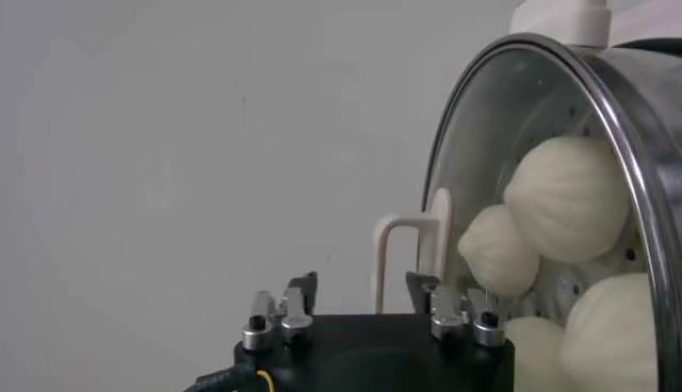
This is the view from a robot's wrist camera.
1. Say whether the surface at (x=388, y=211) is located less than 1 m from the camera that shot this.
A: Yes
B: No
A
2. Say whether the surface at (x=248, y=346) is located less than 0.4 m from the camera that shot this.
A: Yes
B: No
A
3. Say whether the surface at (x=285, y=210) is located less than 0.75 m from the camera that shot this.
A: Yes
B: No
A
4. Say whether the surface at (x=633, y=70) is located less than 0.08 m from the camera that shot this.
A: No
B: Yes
A
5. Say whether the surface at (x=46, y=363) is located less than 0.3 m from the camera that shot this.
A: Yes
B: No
B
